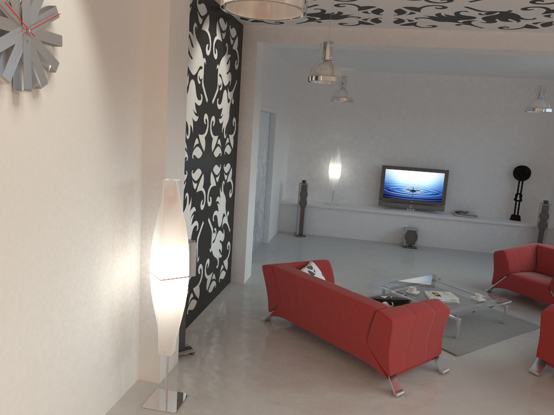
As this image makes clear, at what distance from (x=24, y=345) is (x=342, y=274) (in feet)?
17.9

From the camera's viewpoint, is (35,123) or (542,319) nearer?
(35,123)

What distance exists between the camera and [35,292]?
269 cm

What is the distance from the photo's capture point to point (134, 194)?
3.74 meters

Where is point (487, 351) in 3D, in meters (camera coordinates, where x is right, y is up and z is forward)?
(2.25, -1.54, 5.11)

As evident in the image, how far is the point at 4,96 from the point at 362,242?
824 cm

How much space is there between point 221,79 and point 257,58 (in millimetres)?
971

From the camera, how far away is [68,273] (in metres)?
2.98

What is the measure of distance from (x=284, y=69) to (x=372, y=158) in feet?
8.89

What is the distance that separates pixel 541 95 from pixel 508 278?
2848mm

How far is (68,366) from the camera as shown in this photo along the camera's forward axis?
3.07 metres

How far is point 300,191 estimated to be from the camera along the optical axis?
986cm

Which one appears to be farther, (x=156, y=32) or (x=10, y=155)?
(x=156, y=32)

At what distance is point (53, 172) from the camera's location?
9.02 feet

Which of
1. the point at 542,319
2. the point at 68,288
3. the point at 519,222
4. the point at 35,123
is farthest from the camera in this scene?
the point at 519,222

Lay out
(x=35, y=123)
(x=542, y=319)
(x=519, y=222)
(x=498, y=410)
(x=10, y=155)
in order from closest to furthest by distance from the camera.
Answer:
1. (x=10, y=155)
2. (x=35, y=123)
3. (x=498, y=410)
4. (x=542, y=319)
5. (x=519, y=222)

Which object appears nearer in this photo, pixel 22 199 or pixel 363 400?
pixel 22 199

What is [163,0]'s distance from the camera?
3587 millimetres

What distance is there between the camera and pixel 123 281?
3687 millimetres

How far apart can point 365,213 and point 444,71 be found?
3.18 meters

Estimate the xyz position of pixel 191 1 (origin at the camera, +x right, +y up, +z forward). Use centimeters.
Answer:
(-80, 193, 449)

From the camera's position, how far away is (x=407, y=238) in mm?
9588

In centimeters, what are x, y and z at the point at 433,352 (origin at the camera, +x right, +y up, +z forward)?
(149, -139, 458)
